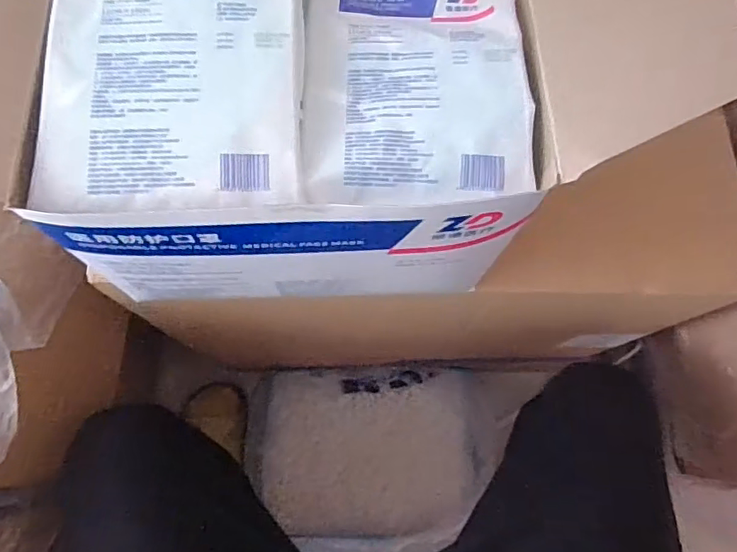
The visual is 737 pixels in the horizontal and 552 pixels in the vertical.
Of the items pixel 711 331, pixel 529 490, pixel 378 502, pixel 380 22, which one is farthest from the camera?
pixel 378 502

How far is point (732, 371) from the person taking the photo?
0.562m

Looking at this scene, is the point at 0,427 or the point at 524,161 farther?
the point at 0,427

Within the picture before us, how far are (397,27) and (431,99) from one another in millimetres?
57

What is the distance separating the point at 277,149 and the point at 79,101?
0.100m

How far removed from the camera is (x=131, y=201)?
266 millimetres

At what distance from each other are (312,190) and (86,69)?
0.128 m

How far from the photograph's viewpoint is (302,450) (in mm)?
849

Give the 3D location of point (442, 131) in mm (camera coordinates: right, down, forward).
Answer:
(40, -78, 290)

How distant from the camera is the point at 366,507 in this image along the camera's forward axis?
2.810ft

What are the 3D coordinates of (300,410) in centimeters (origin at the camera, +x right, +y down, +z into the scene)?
(-10.3, 20.1, 85.5)

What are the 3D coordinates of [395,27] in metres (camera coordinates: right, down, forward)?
(0.016, -0.148, 0.315)

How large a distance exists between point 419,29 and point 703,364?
0.506 metres

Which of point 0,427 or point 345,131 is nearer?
point 345,131

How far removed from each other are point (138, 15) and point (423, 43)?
0.510 ft

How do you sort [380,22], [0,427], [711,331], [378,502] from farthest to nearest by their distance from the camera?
[378,502] > [711,331] > [0,427] > [380,22]

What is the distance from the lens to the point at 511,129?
0.955 ft

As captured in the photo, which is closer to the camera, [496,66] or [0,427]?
[496,66]

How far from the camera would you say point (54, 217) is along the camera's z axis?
265 mm

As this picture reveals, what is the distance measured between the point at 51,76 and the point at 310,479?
0.702 m

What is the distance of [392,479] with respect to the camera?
34.12 inches

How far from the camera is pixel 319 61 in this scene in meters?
0.304

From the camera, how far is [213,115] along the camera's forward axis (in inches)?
10.73
